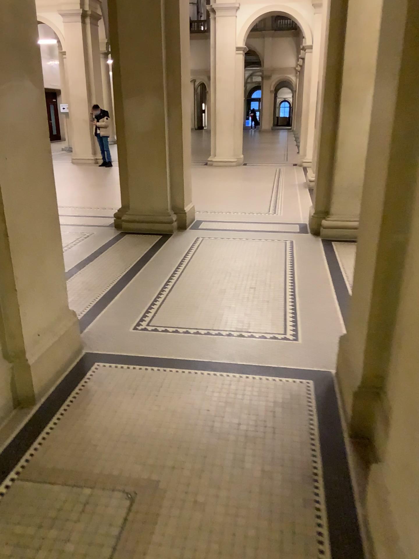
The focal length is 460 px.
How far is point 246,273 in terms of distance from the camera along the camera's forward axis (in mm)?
4535

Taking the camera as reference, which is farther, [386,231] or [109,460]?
[109,460]

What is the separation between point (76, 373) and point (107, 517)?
3.80 ft

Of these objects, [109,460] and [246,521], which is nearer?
[246,521]

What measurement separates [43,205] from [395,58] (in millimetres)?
1834

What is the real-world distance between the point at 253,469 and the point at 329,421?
21.2 inches

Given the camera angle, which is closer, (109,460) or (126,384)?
(109,460)

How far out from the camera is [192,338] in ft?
10.8

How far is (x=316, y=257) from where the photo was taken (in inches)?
196

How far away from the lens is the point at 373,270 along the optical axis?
2.05 metres

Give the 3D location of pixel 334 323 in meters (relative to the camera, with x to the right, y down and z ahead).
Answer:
(0.94, 0.37, 3.48)

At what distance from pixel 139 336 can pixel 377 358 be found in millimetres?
1739

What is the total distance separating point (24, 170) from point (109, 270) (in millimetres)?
2325

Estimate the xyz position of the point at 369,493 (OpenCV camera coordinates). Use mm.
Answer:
(613, 842, 1773)

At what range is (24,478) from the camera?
79.7 inches

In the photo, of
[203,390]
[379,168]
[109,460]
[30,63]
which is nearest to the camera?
[379,168]

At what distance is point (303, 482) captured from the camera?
199cm

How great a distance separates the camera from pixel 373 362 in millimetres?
2139

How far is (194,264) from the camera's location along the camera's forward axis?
4781 millimetres

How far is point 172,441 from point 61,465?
0.52 m

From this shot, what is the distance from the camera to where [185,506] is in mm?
1862

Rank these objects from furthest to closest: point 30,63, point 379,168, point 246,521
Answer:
1. point 30,63
2. point 379,168
3. point 246,521

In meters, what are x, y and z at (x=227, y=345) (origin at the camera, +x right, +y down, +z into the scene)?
(0.13, 0.49, 3.18)
